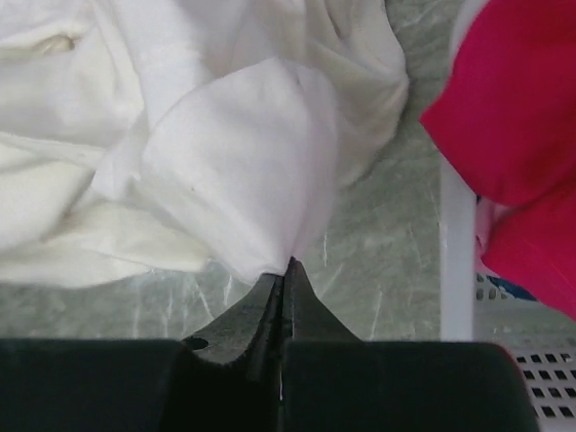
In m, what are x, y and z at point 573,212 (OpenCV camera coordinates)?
(0.150, -0.002, 0.205)

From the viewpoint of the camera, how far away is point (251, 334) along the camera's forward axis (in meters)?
0.08

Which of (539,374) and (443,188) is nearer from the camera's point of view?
(443,188)

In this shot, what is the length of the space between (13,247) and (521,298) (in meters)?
0.38

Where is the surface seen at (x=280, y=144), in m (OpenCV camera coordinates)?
(-0.003, -0.028, 0.156)

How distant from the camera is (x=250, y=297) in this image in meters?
0.11

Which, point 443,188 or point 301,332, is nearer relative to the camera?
point 301,332

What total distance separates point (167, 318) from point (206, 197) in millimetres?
252

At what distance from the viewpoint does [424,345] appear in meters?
0.03

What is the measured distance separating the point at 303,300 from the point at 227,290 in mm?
254

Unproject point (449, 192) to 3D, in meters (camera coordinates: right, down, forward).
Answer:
(0.081, -0.012, 0.200)

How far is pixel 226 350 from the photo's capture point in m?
0.07

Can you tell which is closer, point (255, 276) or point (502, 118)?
point (255, 276)

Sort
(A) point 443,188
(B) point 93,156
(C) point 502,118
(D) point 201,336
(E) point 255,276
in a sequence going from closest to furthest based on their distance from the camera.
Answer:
(D) point 201,336
(E) point 255,276
(C) point 502,118
(A) point 443,188
(B) point 93,156

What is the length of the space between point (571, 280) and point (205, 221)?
19.7 centimetres

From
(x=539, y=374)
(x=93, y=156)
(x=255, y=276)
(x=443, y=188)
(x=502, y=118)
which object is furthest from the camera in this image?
(x=539, y=374)

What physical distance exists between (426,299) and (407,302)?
1.6 centimetres

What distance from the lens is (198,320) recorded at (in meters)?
0.36

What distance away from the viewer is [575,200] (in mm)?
205

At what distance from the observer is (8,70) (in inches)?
10.93

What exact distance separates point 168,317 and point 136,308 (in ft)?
0.10

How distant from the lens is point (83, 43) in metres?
0.27

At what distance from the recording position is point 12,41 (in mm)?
284
